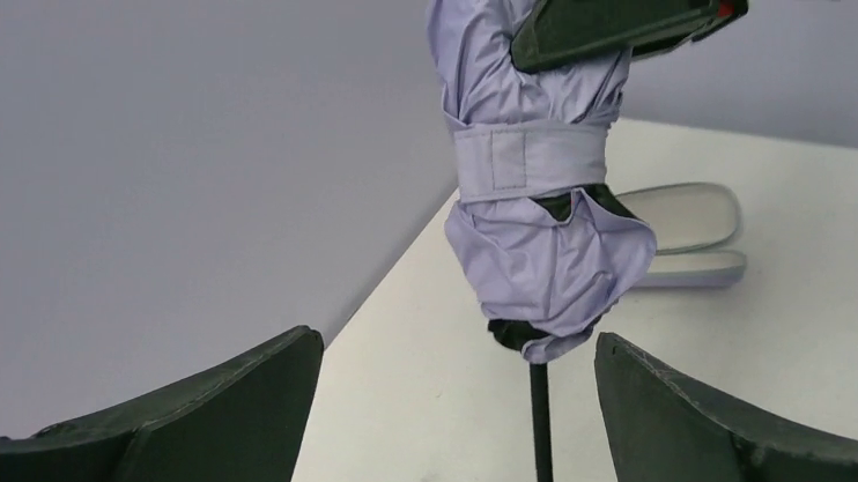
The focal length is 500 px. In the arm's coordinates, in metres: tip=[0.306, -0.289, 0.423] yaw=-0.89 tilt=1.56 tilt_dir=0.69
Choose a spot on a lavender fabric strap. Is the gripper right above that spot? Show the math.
Lavender fabric strap: at (529, 162)
Spot straight below the gripper: below the image
Offset right in the image ≈ 0.025 m
Offset up in the image ≈ 0.091 m
Image right, in the arm's axes = (cos(yaw), sin(yaw)) = (cos(-0.89), sin(-0.89)) = (0.629, -0.777)
Image up, in the arm's axes = (-sin(yaw), cos(yaw)) = (0.777, 0.629)
Move = offset right × image right + offset up × image up = 0.025 × (0.629, -0.777) + 0.091 × (0.777, 0.629) = (0.086, 0.038) m
New position = tip + move = (0.306, -0.289) + (0.086, 0.038) = (0.392, -0.251) m
Distance to move = √(0.086² + 0.038²) = 0.094 m
Lined up (within 0.02 m)? 0.094 ≥ 0.02, so no
